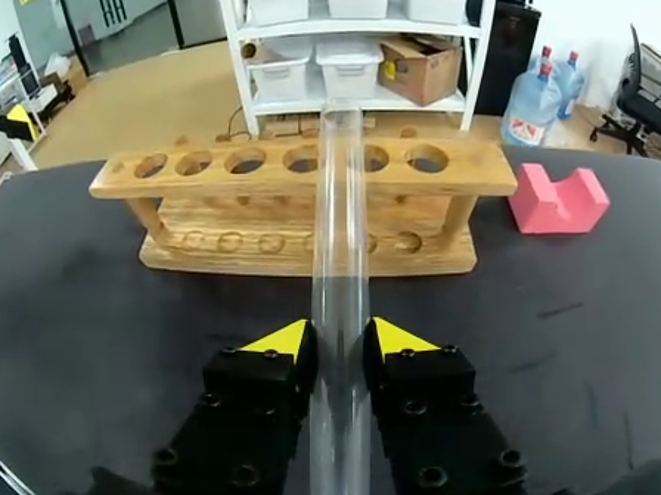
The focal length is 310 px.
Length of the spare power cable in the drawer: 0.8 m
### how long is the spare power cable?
The spare power cable is 0.8 m long.

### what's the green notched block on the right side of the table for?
The notched block on the right is pink, not green, and its purpose isn't clear from the photo.

### how far is it the wooden rack seen at (239, 252) to the pink block seen at (558, 199)
(Unit: m)
0.25 m

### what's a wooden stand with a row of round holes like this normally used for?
Holding test tubes upright.

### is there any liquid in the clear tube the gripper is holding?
No, it looks empty.

